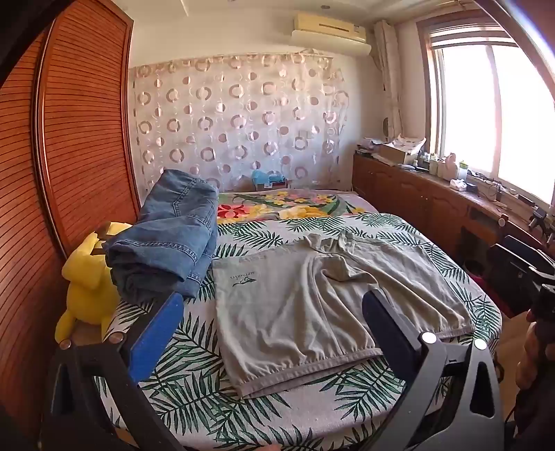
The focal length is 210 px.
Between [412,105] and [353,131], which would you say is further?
[353,131]

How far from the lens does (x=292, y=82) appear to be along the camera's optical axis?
1.72 m

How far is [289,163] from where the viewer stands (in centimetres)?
209.9

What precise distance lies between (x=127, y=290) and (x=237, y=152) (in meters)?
1.94

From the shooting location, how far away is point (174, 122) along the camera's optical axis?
5.687ft

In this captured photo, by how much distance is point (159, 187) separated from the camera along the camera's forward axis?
394mm

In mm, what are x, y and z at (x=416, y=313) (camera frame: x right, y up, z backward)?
(217, -120, -253)

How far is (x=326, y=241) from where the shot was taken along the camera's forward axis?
0.42 meters

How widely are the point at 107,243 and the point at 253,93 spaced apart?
199.3 centimetres

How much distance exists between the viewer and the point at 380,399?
0.508ft

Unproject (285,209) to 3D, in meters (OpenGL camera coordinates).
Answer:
(0.075, 0.137, -1.243)

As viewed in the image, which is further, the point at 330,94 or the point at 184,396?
the point at 330,94

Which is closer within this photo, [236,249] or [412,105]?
[236,249]

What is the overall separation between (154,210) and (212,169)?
179.0 centimetres

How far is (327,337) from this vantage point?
0.23 metres

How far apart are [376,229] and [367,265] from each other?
0.570 feet

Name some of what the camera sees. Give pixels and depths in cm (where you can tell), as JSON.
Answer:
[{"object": "leaf-print cover", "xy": [194, 392], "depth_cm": 17.3}, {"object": "yellow plush toy", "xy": [86, 273]}, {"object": "slatted wooden wardrobe", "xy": [80, 121]}, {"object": "cluttered sideboard", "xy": [416, 194], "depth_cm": 136.1}]

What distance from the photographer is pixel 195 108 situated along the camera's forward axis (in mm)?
1709
